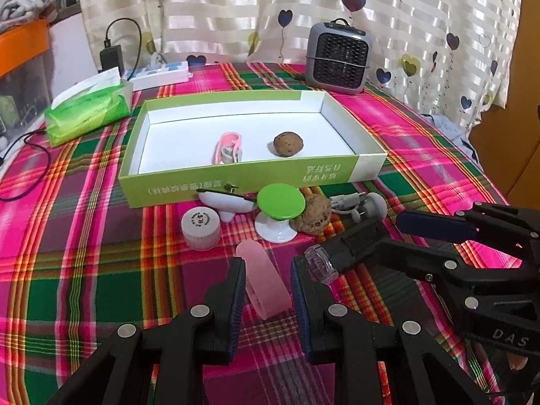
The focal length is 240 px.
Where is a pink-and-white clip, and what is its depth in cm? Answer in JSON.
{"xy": [230, 147], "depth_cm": 22.6}
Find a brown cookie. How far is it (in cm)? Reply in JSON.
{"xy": [288, 143], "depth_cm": 23.0}
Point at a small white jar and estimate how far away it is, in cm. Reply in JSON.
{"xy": [201, 228], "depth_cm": 15.7}
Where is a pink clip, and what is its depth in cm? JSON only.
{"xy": [263, 281], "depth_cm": 13.2}
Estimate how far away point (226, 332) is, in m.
0.071
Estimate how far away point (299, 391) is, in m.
0.106
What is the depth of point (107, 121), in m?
0.266
